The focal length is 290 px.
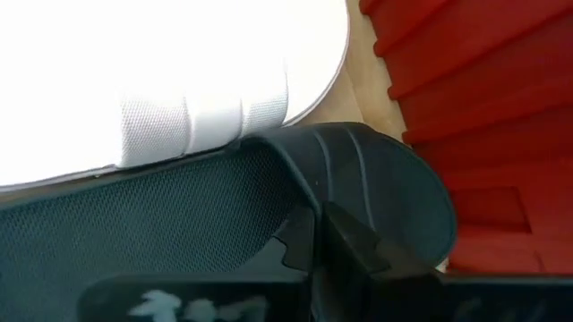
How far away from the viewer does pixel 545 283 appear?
34 mm

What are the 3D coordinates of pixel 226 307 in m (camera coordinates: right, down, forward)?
(-0.007, 0.018, 0.035)

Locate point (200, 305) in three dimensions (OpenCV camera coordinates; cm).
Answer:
(-1.1, 1.8, 3.5)

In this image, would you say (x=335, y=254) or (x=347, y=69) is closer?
(x=335, y=254)

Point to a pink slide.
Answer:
(179, 80)

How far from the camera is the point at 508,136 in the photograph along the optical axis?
127 millimetres

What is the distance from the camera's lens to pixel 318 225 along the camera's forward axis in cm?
9.0

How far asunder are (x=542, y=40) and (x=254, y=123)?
0.384 feet

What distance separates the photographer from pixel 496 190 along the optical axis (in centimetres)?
13.9

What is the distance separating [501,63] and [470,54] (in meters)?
0.01

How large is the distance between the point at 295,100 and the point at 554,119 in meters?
0.11

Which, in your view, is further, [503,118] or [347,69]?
[347,69]

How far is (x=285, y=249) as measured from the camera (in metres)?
0.07

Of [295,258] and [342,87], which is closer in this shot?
[295,258]

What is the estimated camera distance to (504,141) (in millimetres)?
130

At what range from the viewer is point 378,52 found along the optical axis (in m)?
0.19

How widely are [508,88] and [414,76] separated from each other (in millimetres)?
52

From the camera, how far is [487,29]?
124mm
